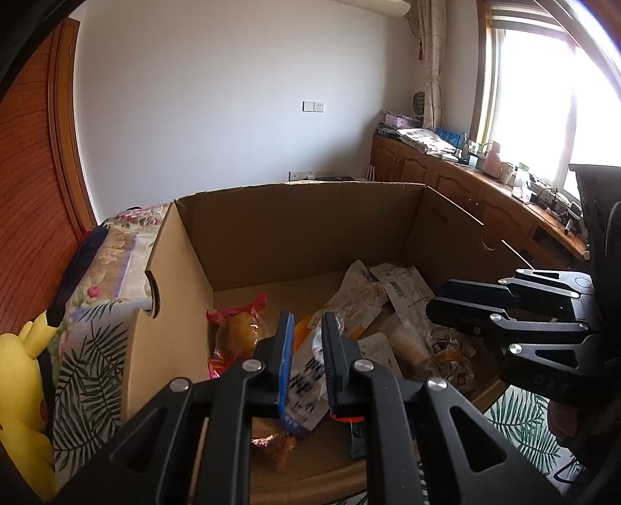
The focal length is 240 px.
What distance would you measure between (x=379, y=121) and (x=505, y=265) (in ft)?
6.818

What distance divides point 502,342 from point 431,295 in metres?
0.195

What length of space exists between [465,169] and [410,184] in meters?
1.308

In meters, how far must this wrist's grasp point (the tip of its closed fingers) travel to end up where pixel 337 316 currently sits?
0.112

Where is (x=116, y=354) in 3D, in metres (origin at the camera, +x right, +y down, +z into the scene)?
(-0.210, 0.105, 0.181)

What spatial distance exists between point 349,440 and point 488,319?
141mm

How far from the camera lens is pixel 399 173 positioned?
1692 mm

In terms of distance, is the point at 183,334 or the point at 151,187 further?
the point at 151,187

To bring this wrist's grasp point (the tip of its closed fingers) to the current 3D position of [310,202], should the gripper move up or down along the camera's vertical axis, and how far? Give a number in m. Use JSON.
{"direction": "up", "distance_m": 0.092}

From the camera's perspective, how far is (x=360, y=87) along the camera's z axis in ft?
5.136

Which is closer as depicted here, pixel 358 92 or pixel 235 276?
pixel 235 276

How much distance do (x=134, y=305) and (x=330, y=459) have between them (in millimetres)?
273

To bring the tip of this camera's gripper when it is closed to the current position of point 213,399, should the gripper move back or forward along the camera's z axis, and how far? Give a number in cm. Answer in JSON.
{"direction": "back", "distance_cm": 6.6}

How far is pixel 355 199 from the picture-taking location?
0.258m

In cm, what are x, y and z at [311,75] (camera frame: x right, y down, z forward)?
(1.9, -138.2, 142.2)

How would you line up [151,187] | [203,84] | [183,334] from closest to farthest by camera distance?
[183,334]
[203,84]
[151,187]

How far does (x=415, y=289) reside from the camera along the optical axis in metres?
0.270

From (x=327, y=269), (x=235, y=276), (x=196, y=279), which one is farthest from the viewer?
(x=327, y=269)

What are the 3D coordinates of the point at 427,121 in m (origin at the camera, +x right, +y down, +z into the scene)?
(0.942, -1.092, 1.504)

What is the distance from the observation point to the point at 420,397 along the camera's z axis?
0.213ft

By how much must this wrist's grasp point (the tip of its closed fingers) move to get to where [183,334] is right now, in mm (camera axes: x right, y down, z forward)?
(-88, 19, 14)

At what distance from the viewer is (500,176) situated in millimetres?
1090

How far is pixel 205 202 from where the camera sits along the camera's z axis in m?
0.207

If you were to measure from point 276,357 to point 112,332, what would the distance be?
253mm

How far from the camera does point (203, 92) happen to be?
49.86 inches

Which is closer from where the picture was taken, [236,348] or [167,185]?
[236,348]

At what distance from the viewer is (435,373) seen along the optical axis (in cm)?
17.8
